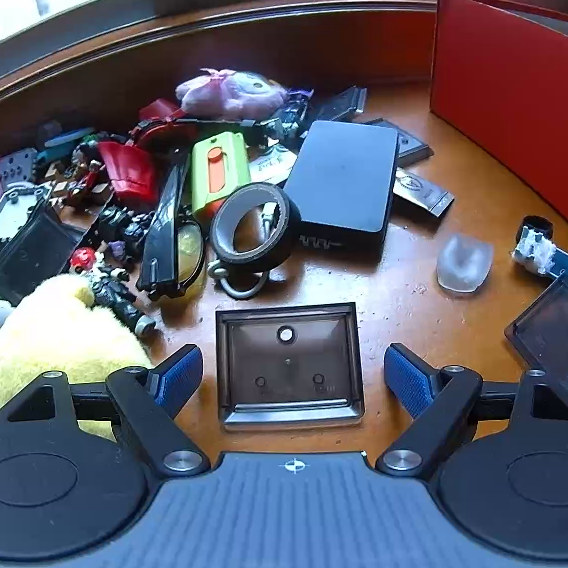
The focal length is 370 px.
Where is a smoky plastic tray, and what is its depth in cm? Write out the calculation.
Pixel: (288, 366)
Opposite edges: (217, 370), (360, 362)
Span in the image = √((360 − 217)² + (370 − 362)²) = 143 px
True span ≈ 6.2 cm
Distance = focal length × true span / span in the image = 370 × 6.2 / 143 = 16.0 cm
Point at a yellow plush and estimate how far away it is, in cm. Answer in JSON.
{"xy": [62, 348], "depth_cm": 12.7}
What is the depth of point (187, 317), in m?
0.191
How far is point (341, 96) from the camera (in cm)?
30.6
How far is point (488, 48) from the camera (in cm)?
22.7
